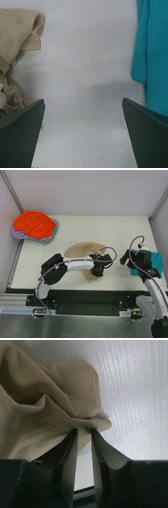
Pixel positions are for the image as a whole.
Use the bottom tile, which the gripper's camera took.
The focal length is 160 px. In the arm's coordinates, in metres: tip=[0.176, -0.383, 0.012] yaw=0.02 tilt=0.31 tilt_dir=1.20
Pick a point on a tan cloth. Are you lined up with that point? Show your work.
Tan cloth: at (16, 407)
Spot straight below the gripper: (84, 431)
Offset right in the picture ~ -0.048 m
Offset up in the picture ~ 0.042 m
Picture right, in the arm's axes = (cos(yaw), sin(yaw)) = (cos(0.02), sin(0.02)) = (1.000, 0.020)
Picture up, in the arm's axes = (-sin(yaw), cos(yaw)) = (-0.020, 1.000)
Move = offset right * picture right + offset up * picture up = -0.048 * (1.000, 0.020) + 0.042 * (-0.020, 1.000) = (-0.049, 0.041) m
New position = tip + move = (0.176, -0.383) + (-0.049, 0.041) = (0.127, -0.342) m
Distance to move = sqrt((-0.049)**2 + 0.041**2) = 0.064 m
Lined up (within 0.02 m)? 0.064 >= 0.02, so no
